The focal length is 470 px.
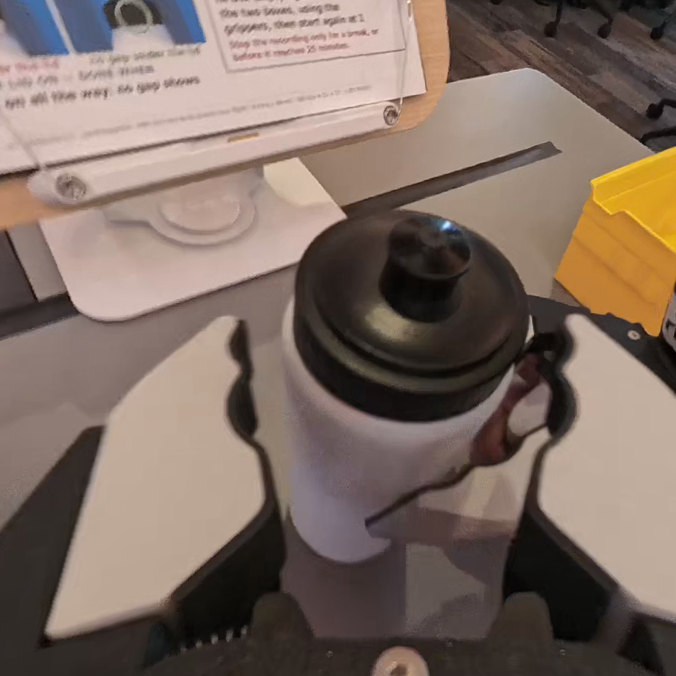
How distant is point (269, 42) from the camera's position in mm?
281

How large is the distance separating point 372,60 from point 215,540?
0.323m

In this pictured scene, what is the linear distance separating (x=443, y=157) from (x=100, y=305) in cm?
37.1

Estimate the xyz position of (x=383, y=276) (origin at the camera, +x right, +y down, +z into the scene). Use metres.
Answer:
(0.013, -0.015, 0.117)

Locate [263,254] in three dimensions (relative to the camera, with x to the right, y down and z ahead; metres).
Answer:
(-0.057, -0.068, 0.408)

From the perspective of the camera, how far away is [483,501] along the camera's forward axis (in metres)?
0.161

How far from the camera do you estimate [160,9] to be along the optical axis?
254 mm

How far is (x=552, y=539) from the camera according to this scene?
0.206 feet

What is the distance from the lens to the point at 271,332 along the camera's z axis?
14.43 inches

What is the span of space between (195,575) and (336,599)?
0.748ft

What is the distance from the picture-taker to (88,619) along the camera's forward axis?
0.062m

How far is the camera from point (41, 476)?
29.7cm

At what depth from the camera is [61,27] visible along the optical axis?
239mm

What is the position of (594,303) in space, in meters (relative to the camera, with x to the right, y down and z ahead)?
(0.228, -0.030, 0.388)

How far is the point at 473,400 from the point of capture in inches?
4.79
